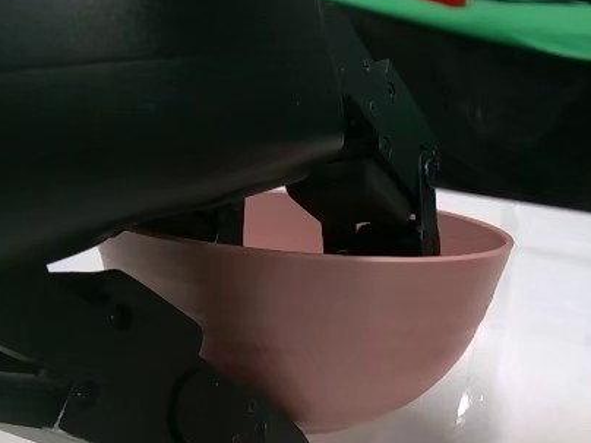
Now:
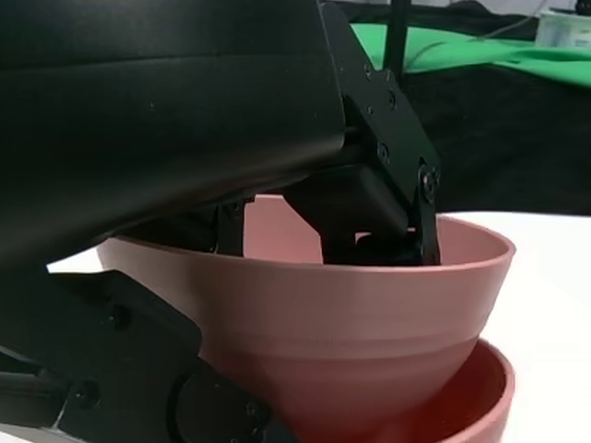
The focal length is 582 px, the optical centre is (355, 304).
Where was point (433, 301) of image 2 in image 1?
moved
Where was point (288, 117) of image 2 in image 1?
on the gripper
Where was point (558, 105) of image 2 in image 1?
out of view
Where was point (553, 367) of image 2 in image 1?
out of view
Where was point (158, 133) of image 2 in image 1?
on the gripper
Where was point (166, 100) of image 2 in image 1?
on the gripper
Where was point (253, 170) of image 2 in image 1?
on the gripper
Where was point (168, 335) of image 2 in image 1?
on the gripper
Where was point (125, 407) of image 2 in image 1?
on the gripper
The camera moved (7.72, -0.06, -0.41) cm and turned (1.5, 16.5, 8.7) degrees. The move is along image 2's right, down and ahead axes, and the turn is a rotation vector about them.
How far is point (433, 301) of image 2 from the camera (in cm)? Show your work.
In image 1: it moved, so can't triangulate
Depth by eye ~ 12.2 cm
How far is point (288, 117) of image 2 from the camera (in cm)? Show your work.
In image 1: it moves with the camera, so can't triangulate
Depth by eye ~ 8.1 cm
